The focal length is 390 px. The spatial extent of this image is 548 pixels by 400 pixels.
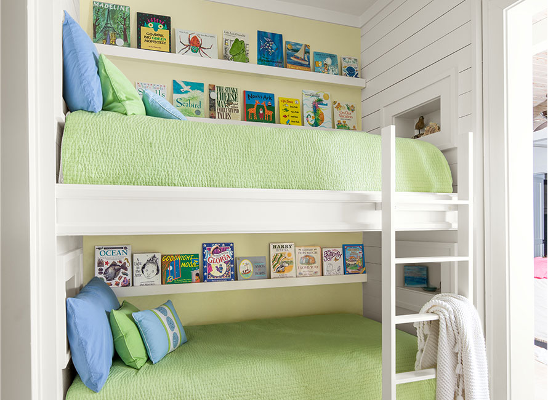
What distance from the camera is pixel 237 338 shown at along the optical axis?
2.20 metres

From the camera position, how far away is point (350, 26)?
3064 millimetres

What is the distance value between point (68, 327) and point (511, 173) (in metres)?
2.03

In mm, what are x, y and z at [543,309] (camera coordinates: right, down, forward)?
(2514, 1020, 3637)

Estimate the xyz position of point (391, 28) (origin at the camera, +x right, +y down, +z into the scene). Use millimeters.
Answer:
(819, -1195, 2705)

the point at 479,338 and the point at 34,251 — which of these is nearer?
the point at 34,251

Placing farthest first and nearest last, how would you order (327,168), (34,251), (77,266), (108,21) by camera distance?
(108,21) → (77,266) → (327,168) → (34,251)

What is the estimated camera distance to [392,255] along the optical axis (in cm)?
167

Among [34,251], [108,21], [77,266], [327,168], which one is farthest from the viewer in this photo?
[108,21]

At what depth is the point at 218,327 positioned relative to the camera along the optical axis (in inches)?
96.1

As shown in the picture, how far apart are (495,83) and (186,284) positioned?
2.04 meters

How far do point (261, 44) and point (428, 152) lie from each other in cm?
150

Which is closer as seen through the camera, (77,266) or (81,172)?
(81,172)

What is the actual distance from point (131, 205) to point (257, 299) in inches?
60.1

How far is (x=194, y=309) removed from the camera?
2.56 m

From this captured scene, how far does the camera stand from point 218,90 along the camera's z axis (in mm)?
2695

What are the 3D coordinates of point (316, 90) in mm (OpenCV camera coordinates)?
(326, -832, 2965)

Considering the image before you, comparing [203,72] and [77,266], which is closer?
[77,266]

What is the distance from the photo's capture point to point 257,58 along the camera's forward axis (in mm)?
2797

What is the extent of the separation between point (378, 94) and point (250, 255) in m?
1.49

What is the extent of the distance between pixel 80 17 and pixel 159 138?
4.94ft

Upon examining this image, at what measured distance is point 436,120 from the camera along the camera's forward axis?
8.34 feet

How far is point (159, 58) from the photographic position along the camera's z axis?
2.48 m
